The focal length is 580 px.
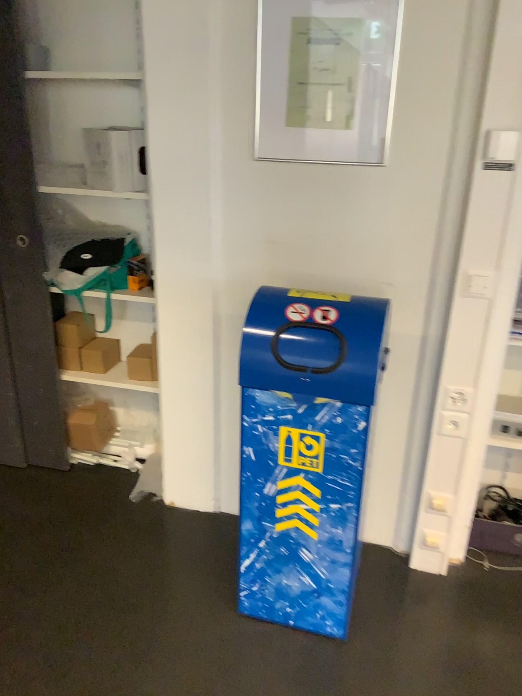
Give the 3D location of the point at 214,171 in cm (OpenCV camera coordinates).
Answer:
(-15, -55, 189)

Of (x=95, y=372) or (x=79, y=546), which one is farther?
(x=95, y=372)

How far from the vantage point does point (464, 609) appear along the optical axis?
1.98 meters

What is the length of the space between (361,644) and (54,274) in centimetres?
176

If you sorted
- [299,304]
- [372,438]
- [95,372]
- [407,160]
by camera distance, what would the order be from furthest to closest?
[95,372], [372,438], [407,160], [299,304]

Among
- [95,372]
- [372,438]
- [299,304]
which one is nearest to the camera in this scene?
[299,304]

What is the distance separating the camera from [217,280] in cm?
202

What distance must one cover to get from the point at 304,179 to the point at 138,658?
1.56m

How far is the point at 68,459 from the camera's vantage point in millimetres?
2678

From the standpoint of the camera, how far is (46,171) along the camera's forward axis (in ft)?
7.44

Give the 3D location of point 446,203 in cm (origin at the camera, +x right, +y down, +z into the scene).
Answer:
(56, -41, 175)

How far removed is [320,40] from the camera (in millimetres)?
1669

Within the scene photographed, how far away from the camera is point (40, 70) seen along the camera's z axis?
2281 millimetres

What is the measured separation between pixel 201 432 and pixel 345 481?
782mm

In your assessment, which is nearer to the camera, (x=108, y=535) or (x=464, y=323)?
(x=464, y=323)

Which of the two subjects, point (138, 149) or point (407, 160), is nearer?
point (407, 160)

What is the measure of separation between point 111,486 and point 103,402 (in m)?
0.41

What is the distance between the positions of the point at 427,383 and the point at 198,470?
970 mm

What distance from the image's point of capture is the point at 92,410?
268cm

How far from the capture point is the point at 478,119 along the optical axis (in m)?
1.59

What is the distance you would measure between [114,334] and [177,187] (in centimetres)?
88

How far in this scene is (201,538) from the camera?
2256 millimetres

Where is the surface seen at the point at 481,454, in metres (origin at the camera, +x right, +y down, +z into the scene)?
(0.78, 0.40, 2.05)
